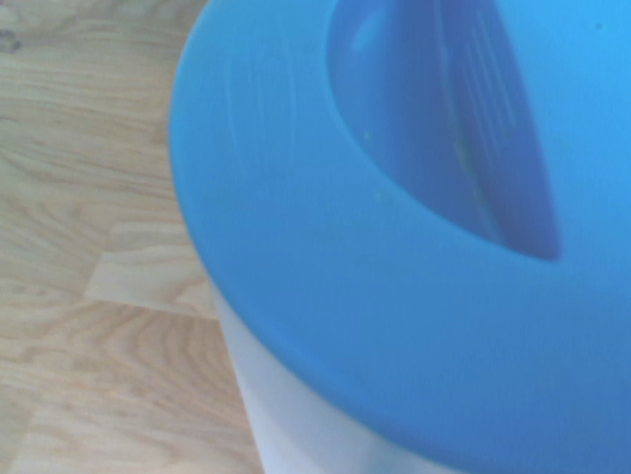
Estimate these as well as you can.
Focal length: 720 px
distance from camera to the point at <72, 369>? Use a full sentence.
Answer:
The camera sees the point at <72, 369> at a depth of 33.4 centimetres.
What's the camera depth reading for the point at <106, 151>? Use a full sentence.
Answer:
From the lens, the point at <106, 151> is about 40.2 centimetres away.
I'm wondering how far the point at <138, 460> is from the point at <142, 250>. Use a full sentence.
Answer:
From the point at <142, 250> to the point at <138, 460> it is 10.4 centimetres.
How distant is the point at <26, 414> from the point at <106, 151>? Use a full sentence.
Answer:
The segment joining the point at <106, 151> and the point at <26, 414> has a length of 14.8 centimetres.
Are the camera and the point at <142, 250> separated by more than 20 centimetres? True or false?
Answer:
true
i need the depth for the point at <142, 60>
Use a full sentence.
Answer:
Seen from the camera, the point at <142, 60> lies at a depth of 43.9 centimetres.
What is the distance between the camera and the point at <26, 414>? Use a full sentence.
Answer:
From the viewpoint of this photo, the point at <26, 414> is 32.3 centimetres away.
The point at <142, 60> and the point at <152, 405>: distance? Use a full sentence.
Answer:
distance from the point at <142, 60> to the point at <152, 405> is roughly 21.6 centimetres
